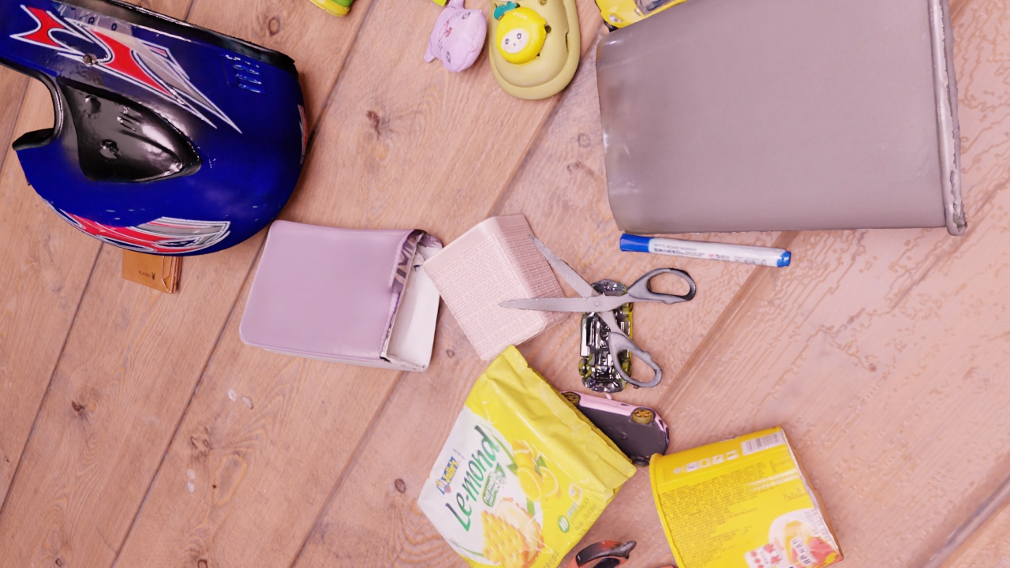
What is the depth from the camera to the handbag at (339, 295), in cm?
76.5
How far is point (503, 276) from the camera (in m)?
0.64
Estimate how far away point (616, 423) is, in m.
0.66
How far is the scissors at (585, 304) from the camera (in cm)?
63.5
